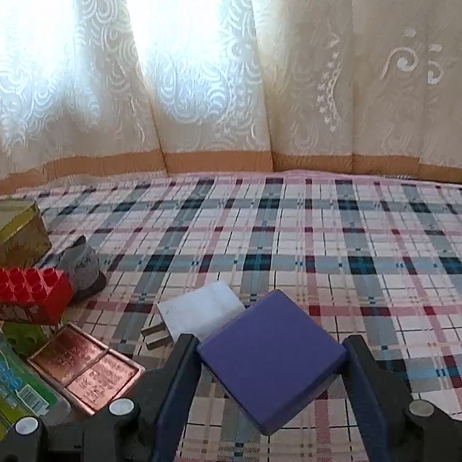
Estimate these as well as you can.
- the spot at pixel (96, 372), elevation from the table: 1.7 cm
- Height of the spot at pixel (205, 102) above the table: 9.8 cm
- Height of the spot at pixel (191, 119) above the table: 7.7 cm
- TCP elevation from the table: 5.5 cm
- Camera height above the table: 15.9 cm
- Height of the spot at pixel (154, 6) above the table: 22.8 cm
